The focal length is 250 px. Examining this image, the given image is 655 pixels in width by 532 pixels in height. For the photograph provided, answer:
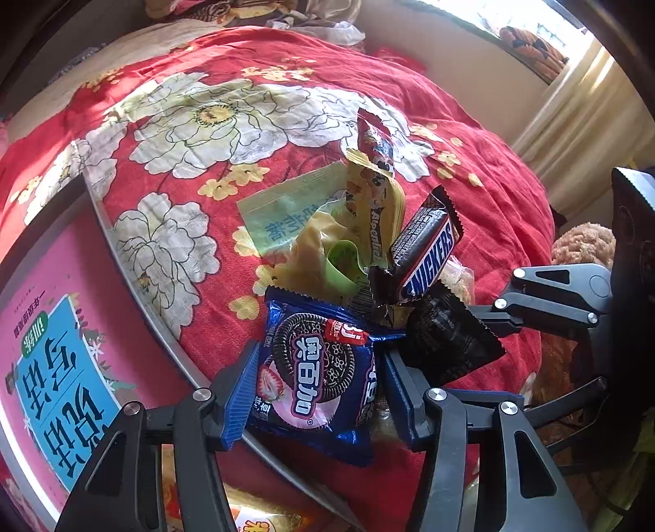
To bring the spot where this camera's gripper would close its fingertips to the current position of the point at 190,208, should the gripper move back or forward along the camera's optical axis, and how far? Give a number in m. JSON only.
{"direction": "forward", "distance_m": 0.020}

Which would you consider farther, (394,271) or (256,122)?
(256,122)

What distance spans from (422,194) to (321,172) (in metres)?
0.093

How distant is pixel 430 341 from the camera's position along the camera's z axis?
105 mm

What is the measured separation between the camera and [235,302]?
135mm

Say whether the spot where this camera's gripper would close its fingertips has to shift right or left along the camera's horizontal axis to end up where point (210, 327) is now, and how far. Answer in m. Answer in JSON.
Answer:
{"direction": "left", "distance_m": 0.062}

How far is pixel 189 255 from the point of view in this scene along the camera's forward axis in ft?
0.461

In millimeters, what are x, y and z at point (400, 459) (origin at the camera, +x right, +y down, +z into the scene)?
(46, 105, 115)

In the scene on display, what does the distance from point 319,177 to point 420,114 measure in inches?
8.72

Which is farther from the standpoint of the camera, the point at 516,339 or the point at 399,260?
the point at 516,339

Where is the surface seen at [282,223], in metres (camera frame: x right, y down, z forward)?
(-0.025, -0.035, 0.152)

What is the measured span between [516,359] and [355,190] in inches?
7.01

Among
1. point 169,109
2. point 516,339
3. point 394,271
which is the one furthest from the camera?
point 169,109

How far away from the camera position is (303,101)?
192 mm

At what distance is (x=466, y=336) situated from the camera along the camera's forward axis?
9.9 centimetres

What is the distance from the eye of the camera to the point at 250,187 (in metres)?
0.159

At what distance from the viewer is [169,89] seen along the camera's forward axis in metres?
0.207

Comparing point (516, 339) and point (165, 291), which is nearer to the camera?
point (165, 291)

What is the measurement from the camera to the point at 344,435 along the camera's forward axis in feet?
0.309

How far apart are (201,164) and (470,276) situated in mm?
210

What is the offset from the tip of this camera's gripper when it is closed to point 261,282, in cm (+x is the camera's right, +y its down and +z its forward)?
(-3.4, -3.4, 1.0)

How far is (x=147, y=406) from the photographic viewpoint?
0.339ft

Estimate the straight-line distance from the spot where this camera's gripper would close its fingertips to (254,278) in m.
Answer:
0.053

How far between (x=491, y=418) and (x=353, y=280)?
0.090m

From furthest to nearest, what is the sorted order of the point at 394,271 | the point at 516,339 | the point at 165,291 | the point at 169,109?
the point at 169,109 > the point at 516,339 > the point at 165,291 > the point at 394,271

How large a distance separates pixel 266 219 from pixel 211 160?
0.077 meters

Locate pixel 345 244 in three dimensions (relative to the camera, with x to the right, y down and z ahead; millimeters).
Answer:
(12, -18, 127)
